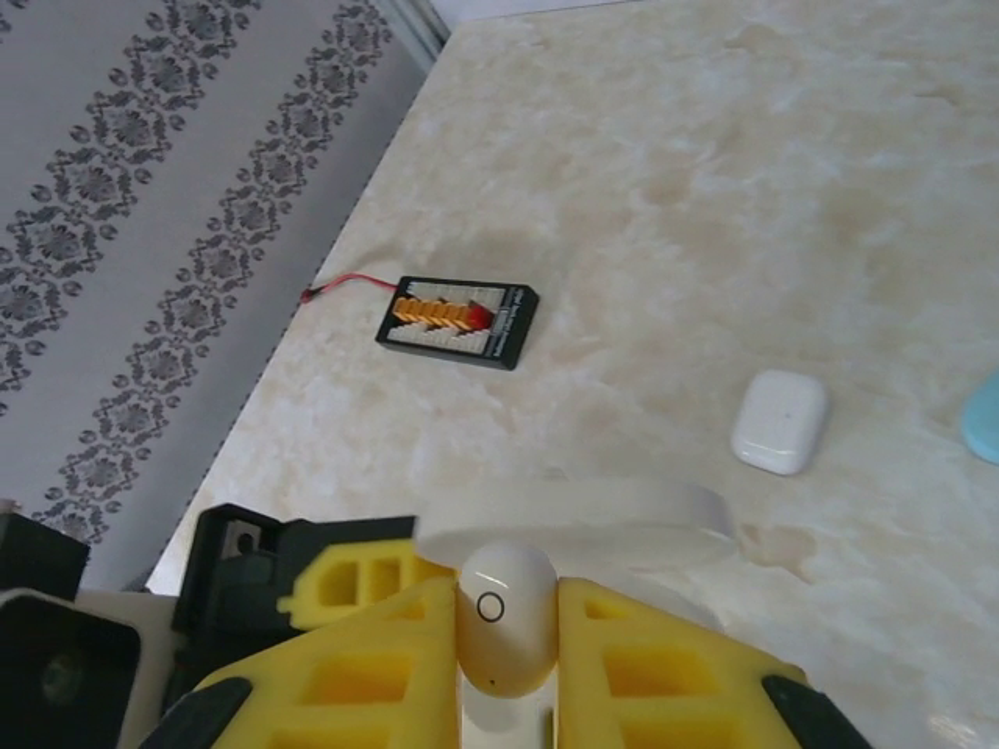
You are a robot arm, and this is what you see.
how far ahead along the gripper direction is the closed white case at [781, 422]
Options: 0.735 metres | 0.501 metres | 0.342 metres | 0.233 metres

0.233 metres

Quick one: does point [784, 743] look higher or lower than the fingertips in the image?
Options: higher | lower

lower

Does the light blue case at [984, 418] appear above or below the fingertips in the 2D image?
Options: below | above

above

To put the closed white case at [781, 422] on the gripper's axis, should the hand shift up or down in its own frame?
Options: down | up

down

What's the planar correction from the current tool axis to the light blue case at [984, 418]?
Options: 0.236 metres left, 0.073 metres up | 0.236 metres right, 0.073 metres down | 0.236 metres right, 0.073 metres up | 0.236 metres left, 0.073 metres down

0.236 metres right, 0.073 metres down

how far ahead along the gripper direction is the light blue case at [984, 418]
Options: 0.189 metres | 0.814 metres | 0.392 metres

0.189 metres

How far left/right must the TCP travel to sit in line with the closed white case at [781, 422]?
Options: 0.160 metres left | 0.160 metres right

0.160 metres right

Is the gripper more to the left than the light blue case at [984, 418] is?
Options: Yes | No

Yes

